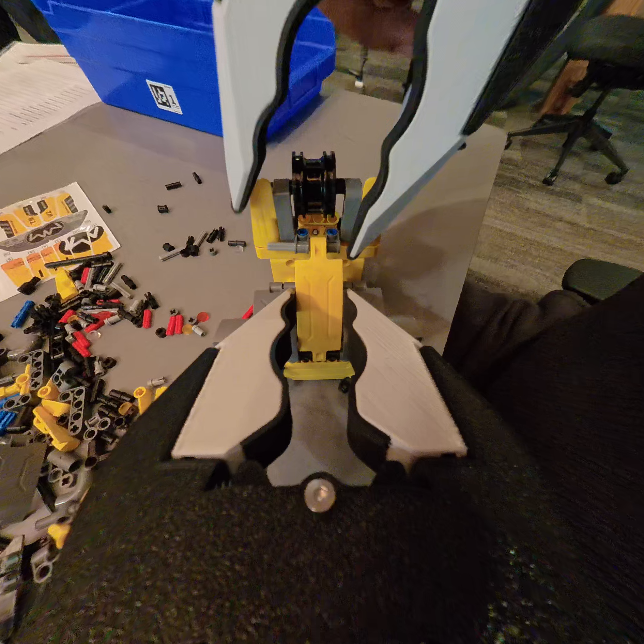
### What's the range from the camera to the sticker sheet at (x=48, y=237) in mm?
258 mm

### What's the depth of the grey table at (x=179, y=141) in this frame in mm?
349 mm

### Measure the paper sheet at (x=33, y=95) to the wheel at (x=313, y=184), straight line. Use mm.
563 mm

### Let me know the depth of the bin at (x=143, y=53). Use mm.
302 mm

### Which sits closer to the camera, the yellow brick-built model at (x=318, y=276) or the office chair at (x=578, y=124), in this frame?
the yellow brick-built model

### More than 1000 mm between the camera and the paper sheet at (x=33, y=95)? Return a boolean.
false

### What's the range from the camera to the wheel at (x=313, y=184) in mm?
132 mm

